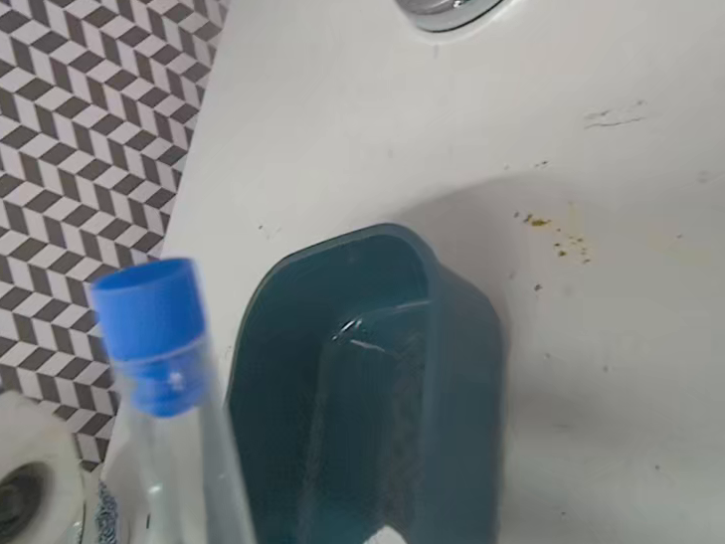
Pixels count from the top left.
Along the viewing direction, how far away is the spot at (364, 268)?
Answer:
0.371m.
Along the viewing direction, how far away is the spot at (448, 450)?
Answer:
0.280m.
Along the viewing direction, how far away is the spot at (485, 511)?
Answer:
0.298m.
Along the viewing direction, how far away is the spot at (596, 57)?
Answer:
0.346m.
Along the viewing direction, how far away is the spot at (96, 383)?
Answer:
0.683m.
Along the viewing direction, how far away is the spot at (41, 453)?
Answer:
0.130m.
